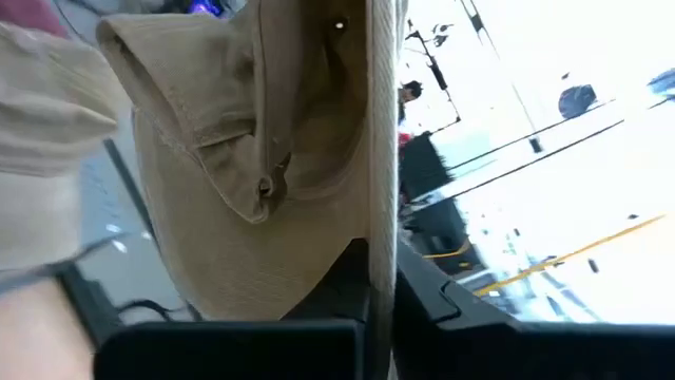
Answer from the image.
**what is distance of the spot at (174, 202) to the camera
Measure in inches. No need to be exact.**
7

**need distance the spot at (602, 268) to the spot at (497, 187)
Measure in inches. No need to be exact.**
44

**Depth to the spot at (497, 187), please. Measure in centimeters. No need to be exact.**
307

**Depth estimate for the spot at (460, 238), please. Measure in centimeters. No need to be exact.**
321

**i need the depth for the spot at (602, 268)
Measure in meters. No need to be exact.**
2.91

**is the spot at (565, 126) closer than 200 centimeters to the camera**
No.

